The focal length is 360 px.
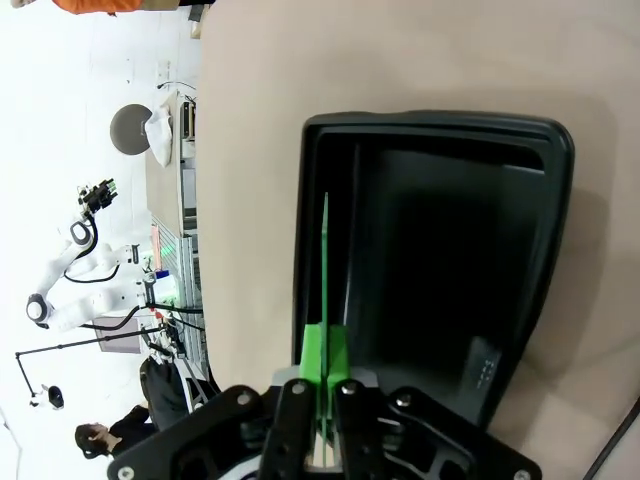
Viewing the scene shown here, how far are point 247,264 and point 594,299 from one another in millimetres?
315

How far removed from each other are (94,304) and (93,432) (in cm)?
123.3

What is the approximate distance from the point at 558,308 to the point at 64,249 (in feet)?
5.69

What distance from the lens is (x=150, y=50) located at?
2486mm

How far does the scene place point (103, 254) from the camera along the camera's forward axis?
1.98 metres

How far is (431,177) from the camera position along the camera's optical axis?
0.514 ft

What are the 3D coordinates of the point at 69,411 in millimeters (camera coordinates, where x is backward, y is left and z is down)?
(-2281, 2110, 1371)

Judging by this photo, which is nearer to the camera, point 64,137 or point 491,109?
point 491,109

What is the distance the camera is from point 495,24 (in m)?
0.11

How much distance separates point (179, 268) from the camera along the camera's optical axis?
1463mm

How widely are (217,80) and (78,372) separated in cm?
292.4

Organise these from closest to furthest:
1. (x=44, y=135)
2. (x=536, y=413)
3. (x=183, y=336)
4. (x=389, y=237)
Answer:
(x=536, y=413), (x=389, y=237), (x=183, y=336), (x=44, y=135)

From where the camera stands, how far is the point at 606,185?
0.299 feet

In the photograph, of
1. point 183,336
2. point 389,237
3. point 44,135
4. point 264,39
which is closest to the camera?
point 389,237

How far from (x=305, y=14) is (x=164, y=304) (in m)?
1.48

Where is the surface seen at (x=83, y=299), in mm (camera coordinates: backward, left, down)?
(-1293, 1008, 214)

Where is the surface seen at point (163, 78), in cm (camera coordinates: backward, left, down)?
(-260.8, 132.1, -145.5)

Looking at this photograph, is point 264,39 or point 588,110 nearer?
point 588,110

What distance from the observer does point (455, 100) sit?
0.14 m

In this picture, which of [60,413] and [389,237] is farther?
[60,413]

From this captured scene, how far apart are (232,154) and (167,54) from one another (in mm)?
2966

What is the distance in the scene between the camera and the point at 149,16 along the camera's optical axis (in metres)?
2.41

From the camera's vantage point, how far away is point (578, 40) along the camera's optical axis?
87 millimetres
